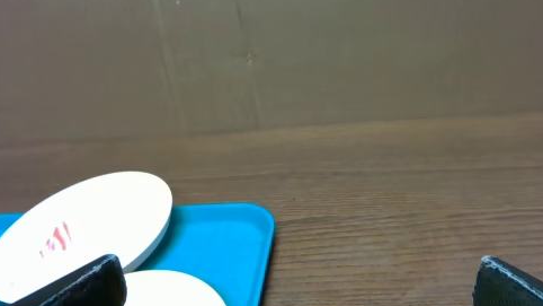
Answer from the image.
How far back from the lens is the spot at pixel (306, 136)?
approximately 0.599 m

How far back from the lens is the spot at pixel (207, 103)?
approximately 0.655 m

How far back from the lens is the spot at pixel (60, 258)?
approximately 0.402 m

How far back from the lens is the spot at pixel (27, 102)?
approximately 0.730 m

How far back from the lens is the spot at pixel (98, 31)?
approximately 0.633 m

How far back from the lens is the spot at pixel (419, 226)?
approximately 0.365 m

